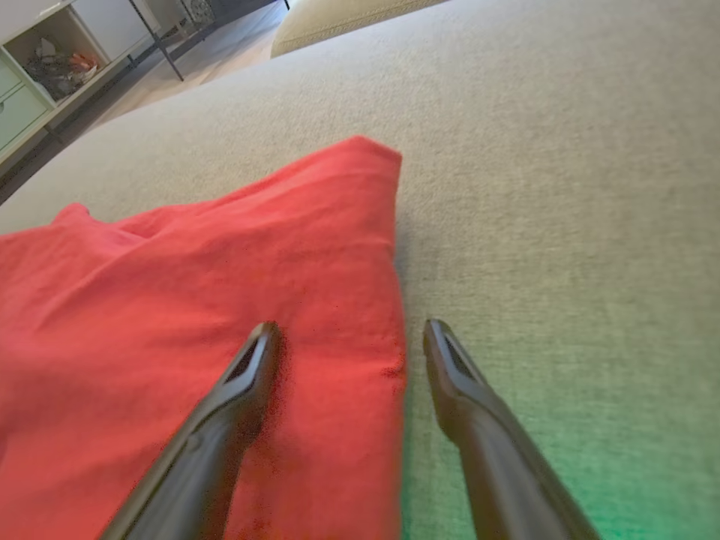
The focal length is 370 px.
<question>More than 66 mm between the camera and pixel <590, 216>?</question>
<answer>yep</answer>
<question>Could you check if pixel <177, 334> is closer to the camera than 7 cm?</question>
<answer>nope</answer>
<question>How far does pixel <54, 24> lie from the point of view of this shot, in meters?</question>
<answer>I'd say 1.98 m.</answer>
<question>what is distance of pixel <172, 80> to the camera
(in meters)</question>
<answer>It's 1.97 m away.</answer>
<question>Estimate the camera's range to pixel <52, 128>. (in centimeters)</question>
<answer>I'd say 206 cm.</answer>
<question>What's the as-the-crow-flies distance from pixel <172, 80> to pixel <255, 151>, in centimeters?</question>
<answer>Best guess: 223 cm.</answer>
